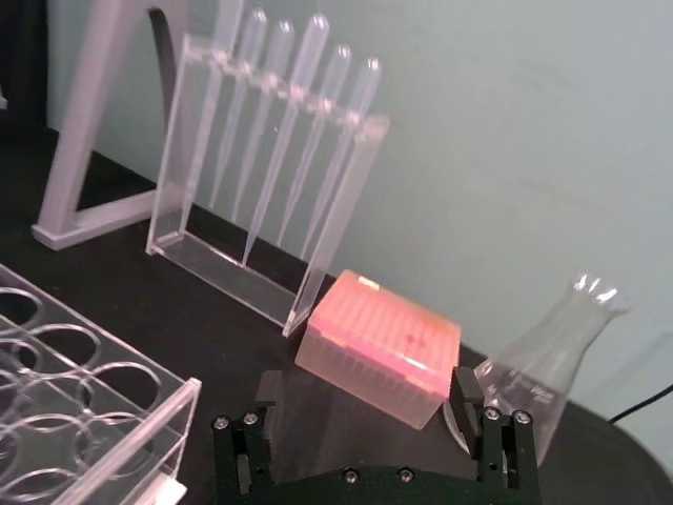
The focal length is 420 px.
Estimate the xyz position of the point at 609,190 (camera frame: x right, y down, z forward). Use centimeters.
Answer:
(41.9, -9.6, 62.8)

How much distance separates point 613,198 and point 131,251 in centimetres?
66.9

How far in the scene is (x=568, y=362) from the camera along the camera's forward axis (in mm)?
284

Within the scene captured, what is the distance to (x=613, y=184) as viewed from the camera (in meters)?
0.623

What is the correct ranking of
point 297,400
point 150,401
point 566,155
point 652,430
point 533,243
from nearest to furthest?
point 150,401, point 297,400, point 566,155, point 533,243, point 652,430

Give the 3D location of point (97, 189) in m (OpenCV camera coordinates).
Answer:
(-0.264, -0.070, 0.455)

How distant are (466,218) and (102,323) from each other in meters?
0.574

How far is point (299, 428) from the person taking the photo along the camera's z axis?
28.8 cm

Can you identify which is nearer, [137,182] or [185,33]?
[185,33]

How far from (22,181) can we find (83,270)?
0.524 feet

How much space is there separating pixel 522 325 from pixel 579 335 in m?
0.515

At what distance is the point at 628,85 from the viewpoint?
1.854 ft

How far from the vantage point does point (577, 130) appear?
23.87 inches

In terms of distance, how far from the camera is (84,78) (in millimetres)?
304

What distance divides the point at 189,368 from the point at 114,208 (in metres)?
0.195

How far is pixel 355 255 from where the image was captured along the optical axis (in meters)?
0.793

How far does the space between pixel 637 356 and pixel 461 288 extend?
32.4 centimetres

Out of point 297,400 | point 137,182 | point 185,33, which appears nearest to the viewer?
point 297,400

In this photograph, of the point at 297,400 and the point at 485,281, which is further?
the point at 485,281

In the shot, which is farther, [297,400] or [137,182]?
[137,182]

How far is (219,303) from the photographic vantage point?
0.359 meters

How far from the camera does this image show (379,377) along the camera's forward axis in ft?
1.021

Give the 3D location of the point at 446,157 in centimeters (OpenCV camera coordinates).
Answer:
(18.0, -15.6, 67.3)
